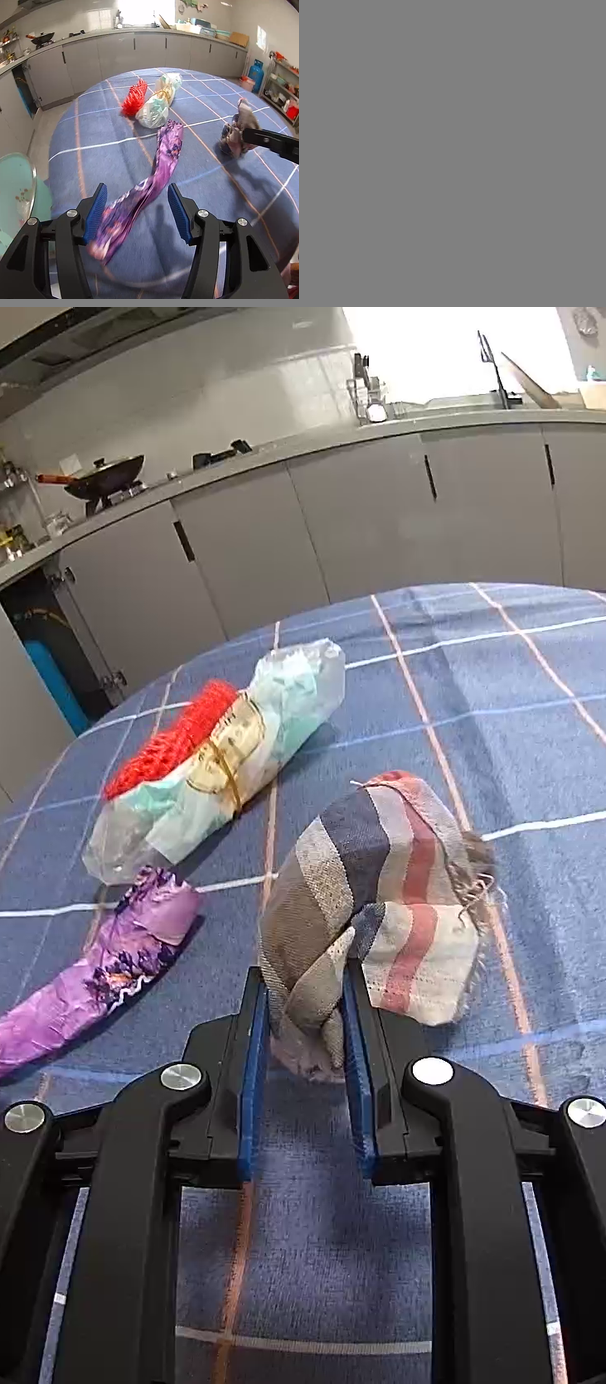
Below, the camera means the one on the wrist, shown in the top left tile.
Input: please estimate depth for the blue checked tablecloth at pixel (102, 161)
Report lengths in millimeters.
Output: The depth is 173 mm.
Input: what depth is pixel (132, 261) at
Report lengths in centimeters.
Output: Estimated at 10 cm.
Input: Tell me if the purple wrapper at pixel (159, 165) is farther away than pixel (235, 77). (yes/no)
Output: no
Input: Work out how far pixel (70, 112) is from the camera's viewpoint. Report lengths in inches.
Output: 10 in or so.
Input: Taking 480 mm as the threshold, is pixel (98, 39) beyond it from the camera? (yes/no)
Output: yes
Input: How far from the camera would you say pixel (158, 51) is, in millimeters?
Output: Close to 1494 mm.
